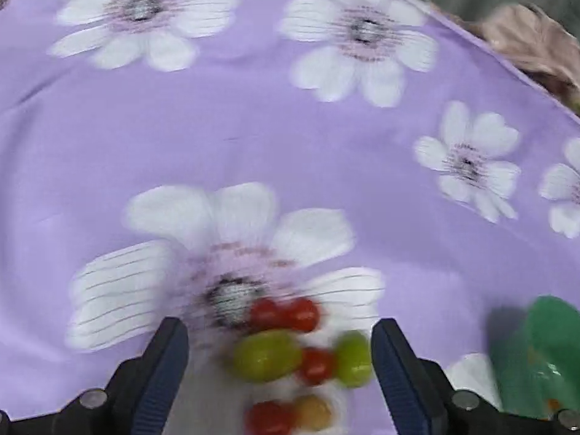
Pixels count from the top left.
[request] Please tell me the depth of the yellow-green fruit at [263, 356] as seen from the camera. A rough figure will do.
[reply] roughly 222 mm
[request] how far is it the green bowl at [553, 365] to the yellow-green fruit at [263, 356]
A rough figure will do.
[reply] roughly 356 mm
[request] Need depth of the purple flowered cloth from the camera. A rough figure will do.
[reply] roughly 399 mm
